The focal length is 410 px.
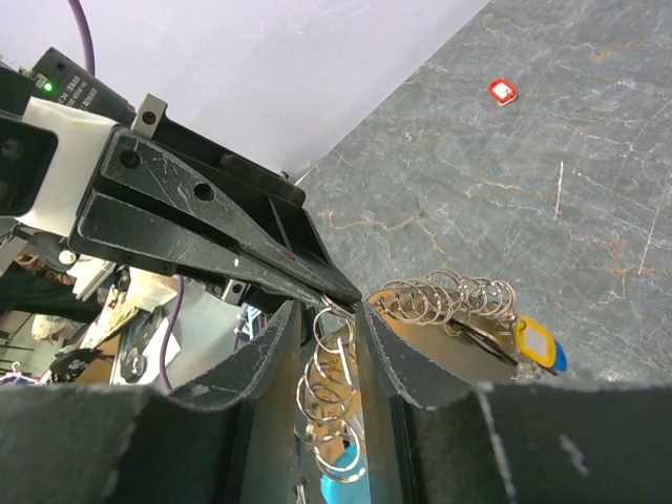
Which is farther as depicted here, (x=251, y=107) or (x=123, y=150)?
(x=251, y=107)

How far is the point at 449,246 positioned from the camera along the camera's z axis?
1.489 ft

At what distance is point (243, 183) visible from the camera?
0.688 ft

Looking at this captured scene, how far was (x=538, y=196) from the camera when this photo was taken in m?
0.407

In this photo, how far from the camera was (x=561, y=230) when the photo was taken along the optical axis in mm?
375

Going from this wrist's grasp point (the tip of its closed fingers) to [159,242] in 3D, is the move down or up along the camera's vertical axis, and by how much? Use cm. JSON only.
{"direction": "up", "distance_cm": 2.6}

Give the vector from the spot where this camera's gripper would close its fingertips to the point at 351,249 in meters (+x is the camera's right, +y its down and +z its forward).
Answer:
(0.025, -0.026, 0.418)

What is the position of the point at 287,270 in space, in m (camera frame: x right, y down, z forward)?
(-0.020, 0.007, 0.174)

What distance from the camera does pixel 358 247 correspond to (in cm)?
55.8

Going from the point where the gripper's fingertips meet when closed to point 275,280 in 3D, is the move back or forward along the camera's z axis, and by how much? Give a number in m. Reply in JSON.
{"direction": "forward", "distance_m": 0.025}

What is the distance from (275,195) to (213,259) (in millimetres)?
59

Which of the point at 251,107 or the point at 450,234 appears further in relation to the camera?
the point at 251,107

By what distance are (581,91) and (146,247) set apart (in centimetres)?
45.9

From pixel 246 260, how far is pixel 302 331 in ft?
1.231

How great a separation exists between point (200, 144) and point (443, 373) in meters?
0.172

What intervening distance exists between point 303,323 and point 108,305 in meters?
0.804

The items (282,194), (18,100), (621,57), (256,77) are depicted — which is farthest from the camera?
(256,77)

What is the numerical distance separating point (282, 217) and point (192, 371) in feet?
1.843

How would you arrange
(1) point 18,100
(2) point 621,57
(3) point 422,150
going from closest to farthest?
(1) point 18,100 < (2) point 621,57 < (3) point 422,150

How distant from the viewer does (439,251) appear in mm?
460

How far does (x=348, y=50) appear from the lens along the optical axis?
27.56 inches

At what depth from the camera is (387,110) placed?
0.668 meters

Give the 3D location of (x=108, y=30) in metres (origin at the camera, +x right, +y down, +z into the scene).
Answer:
(-0.338, -0.333, 0.609)

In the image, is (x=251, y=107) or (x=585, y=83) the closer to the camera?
(x=585, y=83)

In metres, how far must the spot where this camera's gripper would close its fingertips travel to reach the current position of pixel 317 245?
0.064

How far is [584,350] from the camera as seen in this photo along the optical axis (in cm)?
31.7

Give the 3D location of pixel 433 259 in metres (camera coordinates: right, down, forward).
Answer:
(0.111, 0.008, 0.460)
